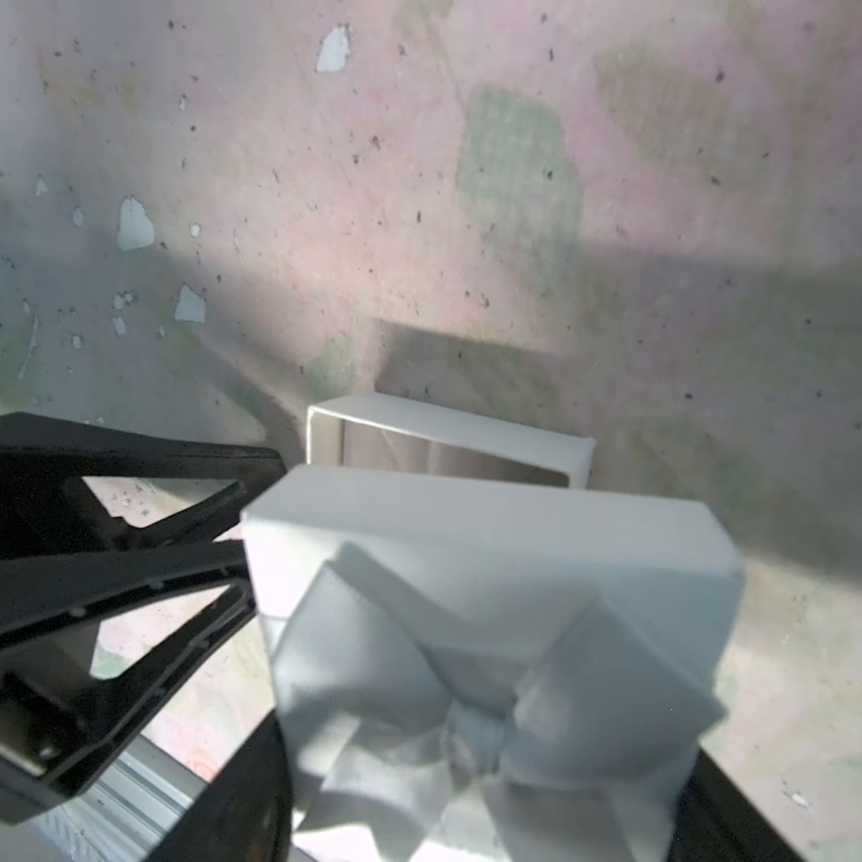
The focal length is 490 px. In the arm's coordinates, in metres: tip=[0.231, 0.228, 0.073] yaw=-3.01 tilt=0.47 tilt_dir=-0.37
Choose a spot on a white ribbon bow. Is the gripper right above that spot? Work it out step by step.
White ribbon bow: at (599, 738)
Going straight down, the gripper lands at: (458, 723)
Gap right in the picture ~ 0.028 m
Gap up in the picture ~ 0.022 m (as if seen from straight overhead; perspective puts the point's pixel below the landing spot)
Picture right, in the arm's axes = (cos(yaw), sin(yaw)) = (cos(-3.01), sin(-3.01)) = (-0.991, -0.131)
Picture up, in the arm's axes = (-sin(yaw), cos(yaw)) = (0.131, -0.991)
Move = gap right * picture right + gap up * picture up = 0.028 * (-0.991, -0.131) + 0.022 * (0.131, -0.991) = (-0.025, -0.025) m
New position = tip + move = (0.231, 0.228) + (-0.025, -0.025) = (0.206, 0.203) m
Length of the move = sqrt((-0.025)**2 + (-0.025)**2) = 0.035 m
Lined up (within 0.02 m)? 0.035 >= 0.02, so no
